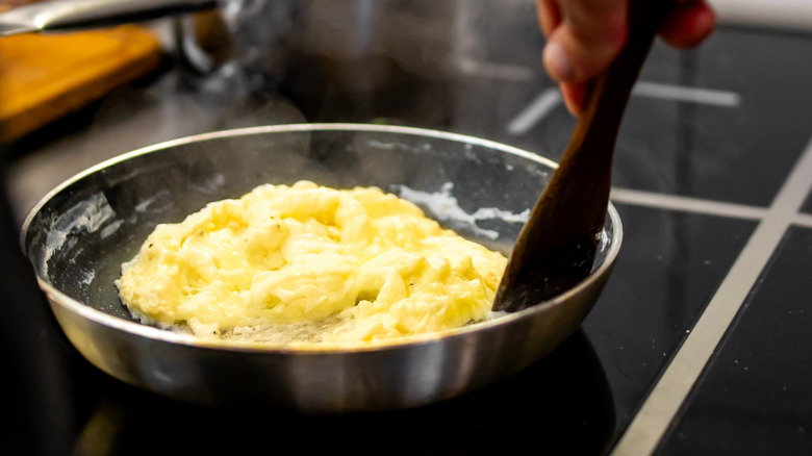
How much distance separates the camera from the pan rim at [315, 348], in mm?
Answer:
406
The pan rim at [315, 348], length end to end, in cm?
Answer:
21.4
